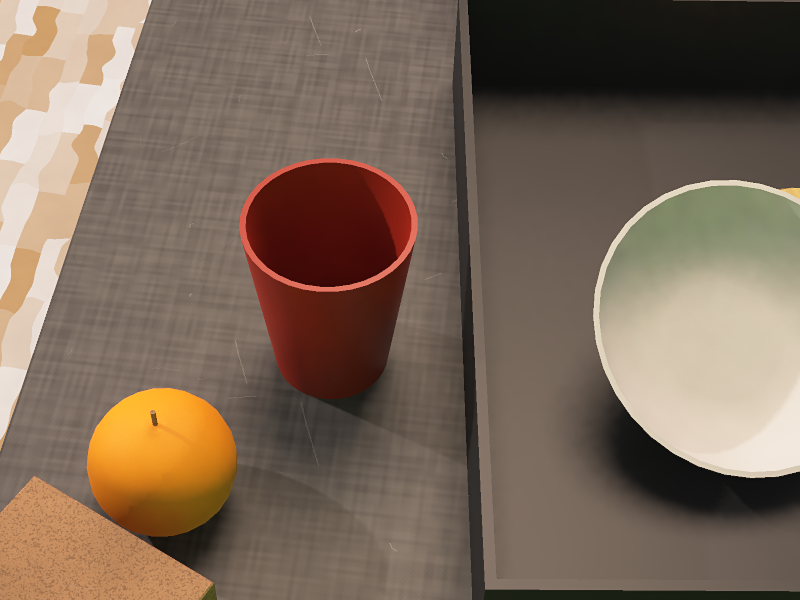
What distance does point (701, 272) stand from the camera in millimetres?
796

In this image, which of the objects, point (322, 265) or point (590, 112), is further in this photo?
point (590, 112)

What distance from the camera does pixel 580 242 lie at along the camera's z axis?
861mm

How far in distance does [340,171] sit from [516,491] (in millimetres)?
188

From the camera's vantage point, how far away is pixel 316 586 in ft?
2.368

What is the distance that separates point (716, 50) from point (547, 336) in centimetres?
23.5

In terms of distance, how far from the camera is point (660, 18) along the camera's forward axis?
0.899 meters

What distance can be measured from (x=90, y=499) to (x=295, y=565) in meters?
0.112

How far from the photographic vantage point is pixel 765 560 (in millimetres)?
732

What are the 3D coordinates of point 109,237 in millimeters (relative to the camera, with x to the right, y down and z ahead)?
(-170, -37, 860)

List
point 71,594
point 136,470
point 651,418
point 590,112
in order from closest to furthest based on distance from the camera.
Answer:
point 71,594 → point 136,470 → point 651,418 → point 590,112

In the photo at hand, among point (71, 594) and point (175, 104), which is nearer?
point (71, 594)

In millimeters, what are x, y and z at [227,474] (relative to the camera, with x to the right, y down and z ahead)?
(-84, 85, 711)

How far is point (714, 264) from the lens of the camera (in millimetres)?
798

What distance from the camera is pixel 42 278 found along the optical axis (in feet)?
6.111

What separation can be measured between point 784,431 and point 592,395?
0.102m

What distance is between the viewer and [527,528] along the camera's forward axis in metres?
0.741
